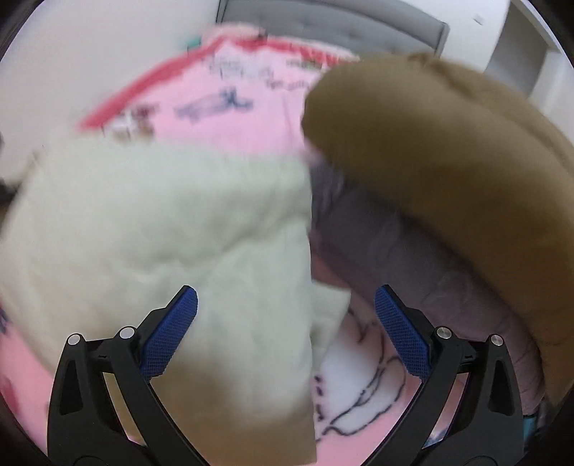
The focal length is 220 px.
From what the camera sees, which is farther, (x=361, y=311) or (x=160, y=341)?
(x=361, y=311)

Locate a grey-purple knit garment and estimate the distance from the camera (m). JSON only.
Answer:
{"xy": [377, 244], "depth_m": 0.195}

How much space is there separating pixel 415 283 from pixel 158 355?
0.655 feet

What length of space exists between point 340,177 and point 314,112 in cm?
7.8

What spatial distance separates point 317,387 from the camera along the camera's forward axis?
179 millimetres

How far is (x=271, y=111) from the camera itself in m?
0.45

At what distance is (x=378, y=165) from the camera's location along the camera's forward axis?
0.466 feet

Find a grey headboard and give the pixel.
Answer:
(323, 25)

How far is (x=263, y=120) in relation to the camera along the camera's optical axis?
0.42 m

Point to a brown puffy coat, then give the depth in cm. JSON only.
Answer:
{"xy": [448, 161], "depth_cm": 10.3}

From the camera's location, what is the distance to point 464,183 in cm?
9.9

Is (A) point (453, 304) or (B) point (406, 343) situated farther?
(A) point (453, 304)

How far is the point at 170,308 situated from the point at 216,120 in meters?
0.41

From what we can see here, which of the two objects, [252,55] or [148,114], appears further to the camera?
[252,55]

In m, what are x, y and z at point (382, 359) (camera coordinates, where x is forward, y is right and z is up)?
(0.201, 0.110, -0.150)

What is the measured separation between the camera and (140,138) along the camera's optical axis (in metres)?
0.34

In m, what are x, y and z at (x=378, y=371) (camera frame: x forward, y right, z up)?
(0.193, 0.103, -0.161)

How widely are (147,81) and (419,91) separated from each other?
756mm

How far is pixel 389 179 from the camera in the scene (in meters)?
0.14

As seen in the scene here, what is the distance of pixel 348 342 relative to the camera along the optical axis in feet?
0.69
